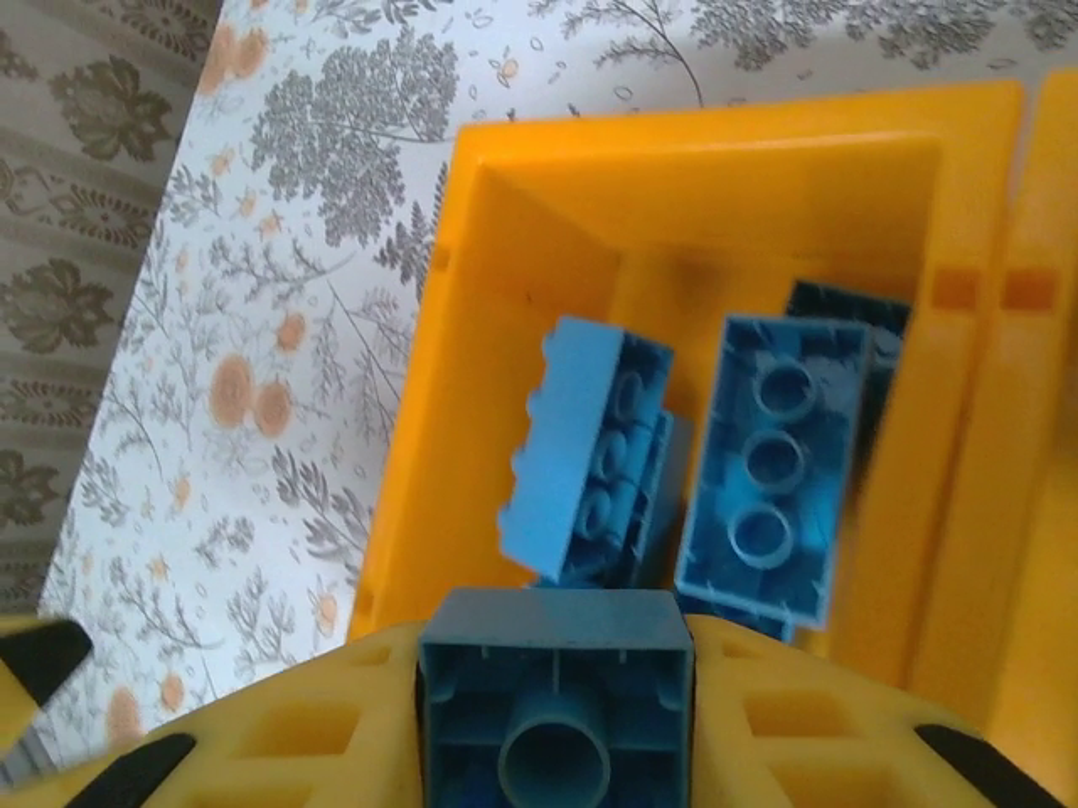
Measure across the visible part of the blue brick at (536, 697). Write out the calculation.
Physical size: about 2.9 cm
Endpoints: (418, 697), (691, 697)
Size in the image = 691 - 418 = 273 px
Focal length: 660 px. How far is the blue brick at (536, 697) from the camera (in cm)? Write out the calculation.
Distance from the camera = focal length * physical size / size in the image = 660 * 2.9 / 273 = 7.0 cm
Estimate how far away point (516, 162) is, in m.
0.16
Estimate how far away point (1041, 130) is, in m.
0.10
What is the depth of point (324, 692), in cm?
7.1
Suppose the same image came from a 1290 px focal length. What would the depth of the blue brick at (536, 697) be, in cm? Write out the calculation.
Distance from the camera = focal length * physical size / size in the image = 1290 * 2.9 / 273 = 13.7 cm
